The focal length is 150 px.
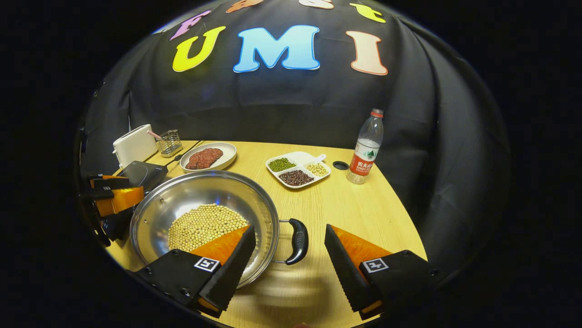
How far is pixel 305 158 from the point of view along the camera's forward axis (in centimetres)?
47.0

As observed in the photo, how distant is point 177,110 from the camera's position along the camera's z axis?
0.552m

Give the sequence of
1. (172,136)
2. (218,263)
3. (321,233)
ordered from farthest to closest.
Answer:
1. (172,136)
2. (321,233)
3. (218,263)

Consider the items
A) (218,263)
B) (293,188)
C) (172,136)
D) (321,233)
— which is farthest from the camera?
(172,136)

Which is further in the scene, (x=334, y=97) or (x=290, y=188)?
(x=334, y=97)

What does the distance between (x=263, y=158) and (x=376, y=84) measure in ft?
1.867

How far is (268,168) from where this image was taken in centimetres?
41.3

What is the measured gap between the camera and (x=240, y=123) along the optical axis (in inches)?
23.63

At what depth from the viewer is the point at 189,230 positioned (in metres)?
0.196

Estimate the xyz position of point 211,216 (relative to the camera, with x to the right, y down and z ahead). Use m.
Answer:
(-0.156, 0.107, 0.237)

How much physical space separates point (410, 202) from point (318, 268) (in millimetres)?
666

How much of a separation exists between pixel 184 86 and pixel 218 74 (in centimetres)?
22.2

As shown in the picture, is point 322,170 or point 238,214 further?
point 322,170

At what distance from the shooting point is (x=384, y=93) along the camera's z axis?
1.461ft

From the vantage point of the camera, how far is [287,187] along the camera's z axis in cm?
36.1

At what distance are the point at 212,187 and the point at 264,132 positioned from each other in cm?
41.4

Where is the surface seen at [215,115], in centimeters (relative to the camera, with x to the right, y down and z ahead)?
(-36.1, -27.9, 58.2)

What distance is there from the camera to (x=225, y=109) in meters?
0.563

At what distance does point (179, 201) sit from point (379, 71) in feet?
2.673

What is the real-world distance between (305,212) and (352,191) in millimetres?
143

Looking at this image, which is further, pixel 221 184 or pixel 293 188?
pixel 293 188

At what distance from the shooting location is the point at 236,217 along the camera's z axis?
0.243m

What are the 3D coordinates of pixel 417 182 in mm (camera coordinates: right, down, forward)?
(598, 82, 503)
